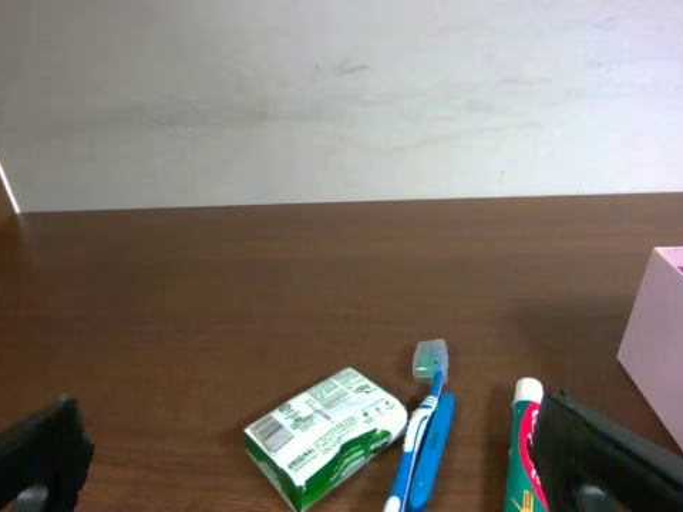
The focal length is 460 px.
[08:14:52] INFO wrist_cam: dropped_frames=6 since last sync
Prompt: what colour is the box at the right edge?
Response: pale pink

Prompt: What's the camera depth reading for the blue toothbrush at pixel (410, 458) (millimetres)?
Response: 260mm.

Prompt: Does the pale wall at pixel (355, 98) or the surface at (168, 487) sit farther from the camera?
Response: The pale wall at pixel (355, 98).

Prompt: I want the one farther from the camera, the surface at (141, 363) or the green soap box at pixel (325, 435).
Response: The surface at (141, 363).

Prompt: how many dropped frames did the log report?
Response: It reported 6 dropped frames.

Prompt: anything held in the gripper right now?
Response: No, the jaws are open with nothing between them in their grip.

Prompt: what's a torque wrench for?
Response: It tightens a bolt or nut to a set torque.

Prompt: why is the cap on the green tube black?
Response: It isn't black, the cap on the green tube is white.

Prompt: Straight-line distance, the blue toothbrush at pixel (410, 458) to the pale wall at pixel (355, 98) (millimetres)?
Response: 436mm.

